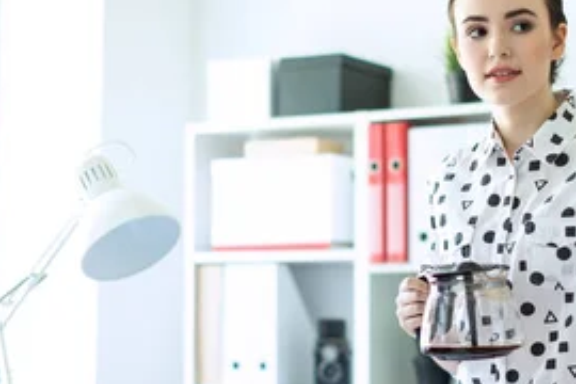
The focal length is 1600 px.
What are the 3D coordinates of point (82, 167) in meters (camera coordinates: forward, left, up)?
(2.56, 0.33, 0.04)

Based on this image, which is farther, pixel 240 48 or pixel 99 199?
pixel 240 48

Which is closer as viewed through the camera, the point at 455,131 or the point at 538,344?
the point at 538,344

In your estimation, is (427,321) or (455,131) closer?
(427,321)

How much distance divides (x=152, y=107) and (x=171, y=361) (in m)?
0.72

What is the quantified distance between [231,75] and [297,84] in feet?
0.69

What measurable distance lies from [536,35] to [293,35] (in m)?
2.32

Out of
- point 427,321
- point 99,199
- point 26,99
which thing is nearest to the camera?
point 427,321

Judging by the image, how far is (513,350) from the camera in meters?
2.09

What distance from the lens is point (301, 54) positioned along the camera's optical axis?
450 centimetres

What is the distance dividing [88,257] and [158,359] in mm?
1980

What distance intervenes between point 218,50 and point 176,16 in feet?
0.51

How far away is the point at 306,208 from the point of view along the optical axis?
406 cm

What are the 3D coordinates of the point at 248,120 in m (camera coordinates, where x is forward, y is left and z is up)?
(4.20, 0.10, 0.19)

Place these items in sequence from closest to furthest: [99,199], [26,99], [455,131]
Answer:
[99,199] < [455,131] < [26,99]

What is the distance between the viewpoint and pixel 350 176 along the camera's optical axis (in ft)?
13.4

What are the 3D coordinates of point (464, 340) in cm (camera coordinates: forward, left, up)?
(203, -23, -19)

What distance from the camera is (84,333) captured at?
430cm

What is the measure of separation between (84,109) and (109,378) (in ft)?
2.42

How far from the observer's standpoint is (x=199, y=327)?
13.9 feet

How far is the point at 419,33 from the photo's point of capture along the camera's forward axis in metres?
4.29

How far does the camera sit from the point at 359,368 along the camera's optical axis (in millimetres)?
3950

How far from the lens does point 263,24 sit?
4.60 metres
